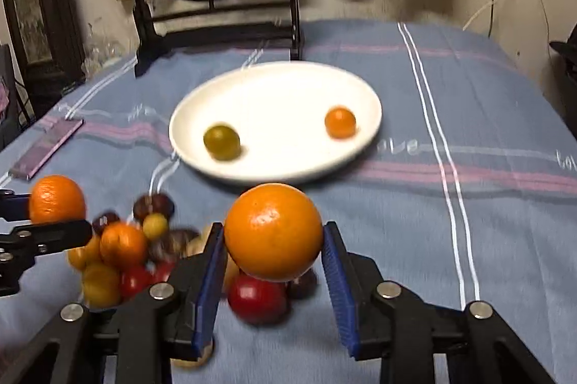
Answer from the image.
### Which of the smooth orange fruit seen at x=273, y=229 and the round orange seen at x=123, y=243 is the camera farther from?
round orange

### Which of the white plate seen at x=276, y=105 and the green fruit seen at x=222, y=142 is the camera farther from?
white plate

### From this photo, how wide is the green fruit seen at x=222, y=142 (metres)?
0.037

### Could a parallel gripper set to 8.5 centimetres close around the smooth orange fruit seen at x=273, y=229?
yes

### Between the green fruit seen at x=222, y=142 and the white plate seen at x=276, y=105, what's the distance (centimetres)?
12.6

